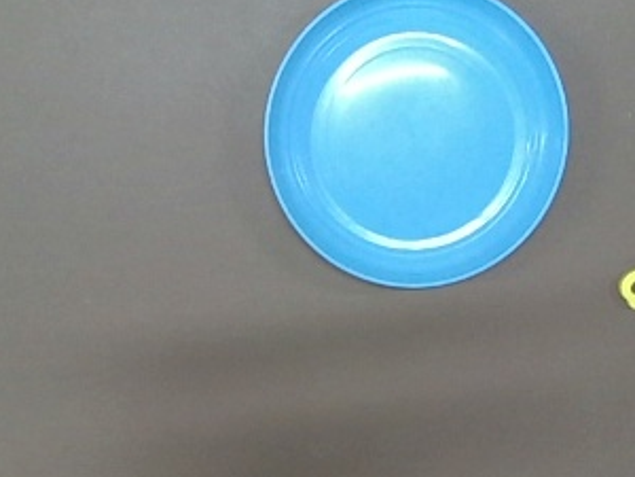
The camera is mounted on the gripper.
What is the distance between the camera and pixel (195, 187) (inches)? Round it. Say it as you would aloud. Twenty-two inches.
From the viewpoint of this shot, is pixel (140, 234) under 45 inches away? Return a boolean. True
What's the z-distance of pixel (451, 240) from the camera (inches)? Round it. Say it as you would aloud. Twenty-two inches.
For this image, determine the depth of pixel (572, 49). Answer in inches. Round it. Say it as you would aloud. Twenty-two inches.
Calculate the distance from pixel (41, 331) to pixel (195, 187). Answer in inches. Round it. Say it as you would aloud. Six inches.
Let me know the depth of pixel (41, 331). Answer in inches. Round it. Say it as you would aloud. Twenty-three inches.
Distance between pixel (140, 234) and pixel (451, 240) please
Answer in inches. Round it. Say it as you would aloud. Eight inches.
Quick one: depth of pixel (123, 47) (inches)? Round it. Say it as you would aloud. Twenty-two inches.
